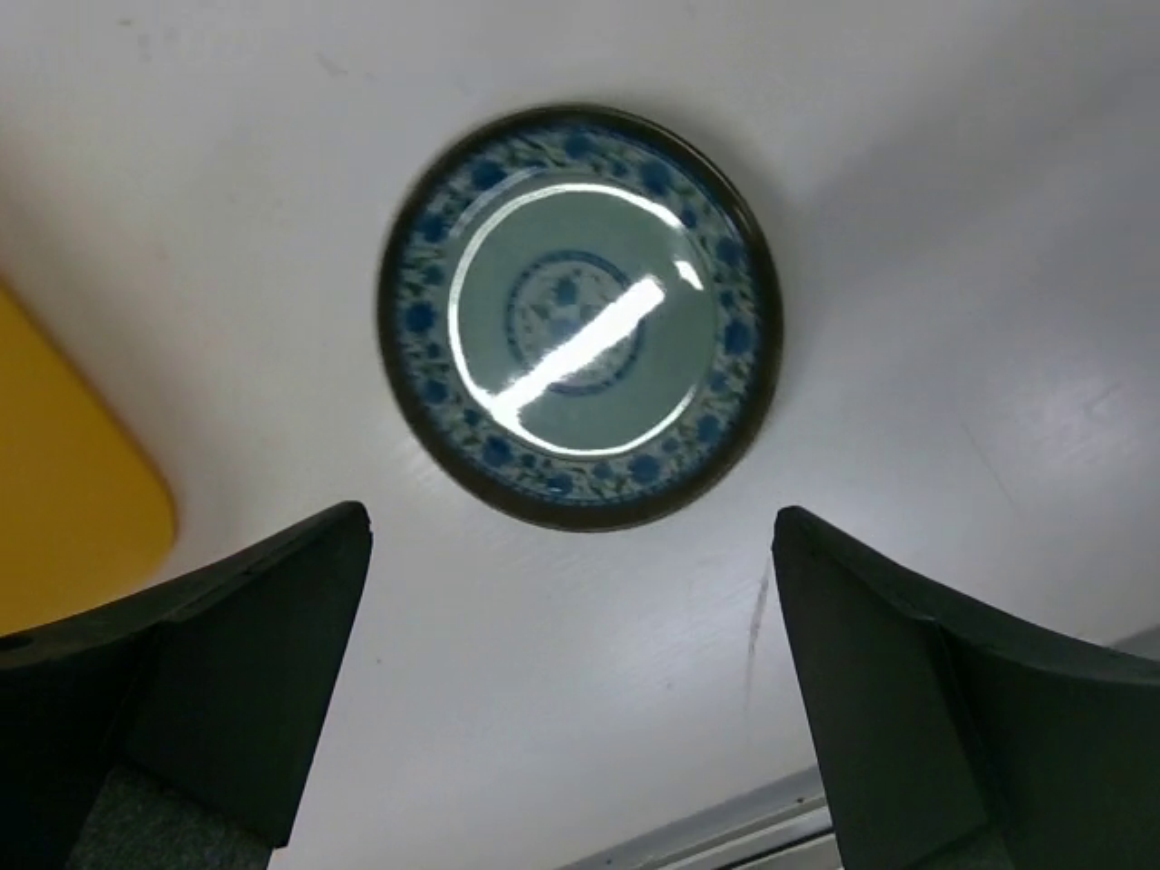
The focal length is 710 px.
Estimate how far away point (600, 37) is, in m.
0.23
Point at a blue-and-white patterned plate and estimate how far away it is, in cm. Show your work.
Position in the image: (582, 299)
Edges: (580, 106), (580, 528)
Apparent size = 528 - 106 = 422 px
Actual size: about 15.0 cm
Distance = focal length * actual size / apparent size = 710 * 15.0 / 422 = 25.2 cm
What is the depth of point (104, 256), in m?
0.32
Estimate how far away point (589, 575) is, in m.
0.29
